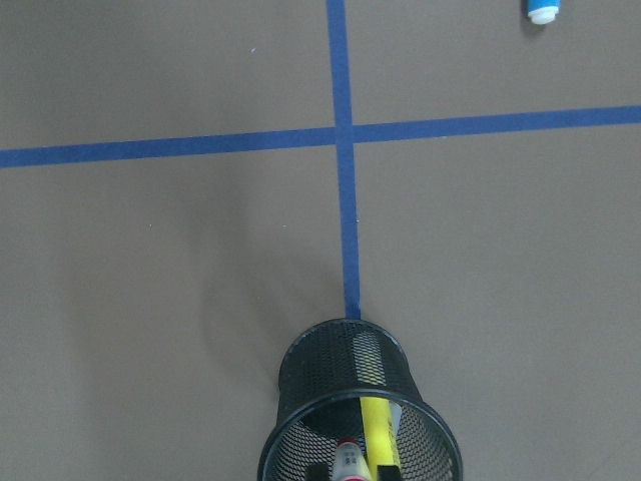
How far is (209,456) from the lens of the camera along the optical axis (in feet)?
0.999

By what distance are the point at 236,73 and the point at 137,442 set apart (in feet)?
0.786

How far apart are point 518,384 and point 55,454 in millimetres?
304

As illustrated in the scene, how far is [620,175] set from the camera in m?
0.276

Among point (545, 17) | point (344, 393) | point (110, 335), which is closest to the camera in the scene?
point (344, 393)

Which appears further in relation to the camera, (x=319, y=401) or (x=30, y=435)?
(x=30, y=435)

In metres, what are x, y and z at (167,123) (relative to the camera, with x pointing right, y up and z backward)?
(-0.087, 0.068, -0.266)

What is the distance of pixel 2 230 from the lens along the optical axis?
0.275 m

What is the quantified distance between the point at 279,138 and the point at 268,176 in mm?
23

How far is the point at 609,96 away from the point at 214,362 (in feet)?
0.930

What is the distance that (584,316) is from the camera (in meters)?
0.291

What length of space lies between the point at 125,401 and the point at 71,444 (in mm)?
48

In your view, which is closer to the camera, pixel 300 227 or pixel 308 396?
pixel 308 396

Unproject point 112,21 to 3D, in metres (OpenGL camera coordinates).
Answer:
(-0.114, 0.122, -0.255)

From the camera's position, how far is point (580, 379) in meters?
0.299

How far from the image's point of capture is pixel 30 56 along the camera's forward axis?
0.846ft

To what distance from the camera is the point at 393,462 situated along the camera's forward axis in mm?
209

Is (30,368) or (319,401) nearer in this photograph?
(319,401)

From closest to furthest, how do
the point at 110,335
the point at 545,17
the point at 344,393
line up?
the point at 344,393 < the point at 545,17 < the point at 110,335

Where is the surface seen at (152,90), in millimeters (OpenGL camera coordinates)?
(-95, 86, -262)

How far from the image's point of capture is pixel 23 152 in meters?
0.268

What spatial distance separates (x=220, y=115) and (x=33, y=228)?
0.131m

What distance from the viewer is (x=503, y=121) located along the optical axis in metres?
0.269
